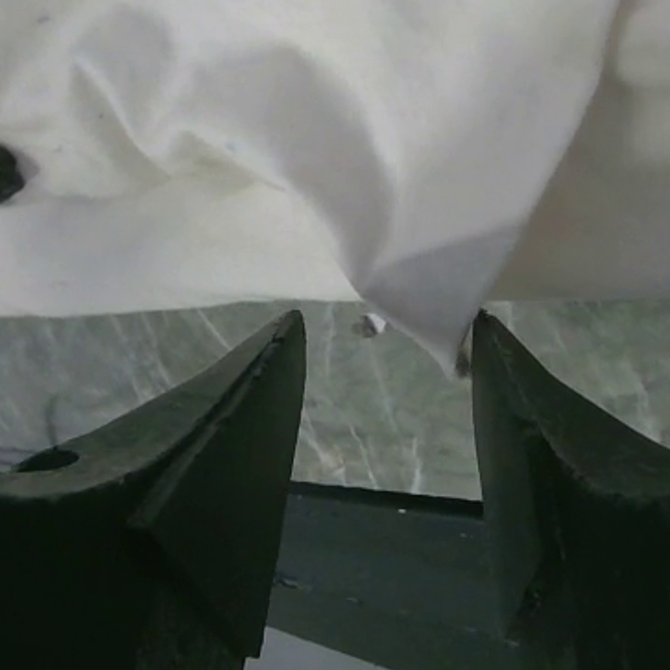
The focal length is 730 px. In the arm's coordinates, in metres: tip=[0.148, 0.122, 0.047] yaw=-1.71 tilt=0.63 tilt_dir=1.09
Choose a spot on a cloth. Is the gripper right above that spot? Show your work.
Cloth: pixel (419, 58)
Where the gripper would land: (392, 322)
Gap right in the picture ~ -0.005 m (measured parallel to the ground, though from here the point appears right of the landing spot)
Gap up in the picture ~ 0.051 m
Picture right, in the arm's axes = (cos(yaw), sin(yaw)) = (cos(-1.71), sin(-1.71)) = (-0.139, -0.990)
Picture up, in the arm's axes = (-sin(yaw), cos(yaw)) = (0.990, -0.139)
Move = gap right * picture right + gap up * picture up = -0.005 * (-0.139, -0.990) + 0.051 * (0.990, -0.139) = (0.051, -0.002) m
New position = tip + move = (0.148, 0.122) + (0.051, -0.002) = (0.199, 0.120) m
Length of the move = sqrt(0.051**2 + (-0.002)**2) = 0.051 m
Lined up (within 0.02 m)? 0.051 >= 0.02, so no
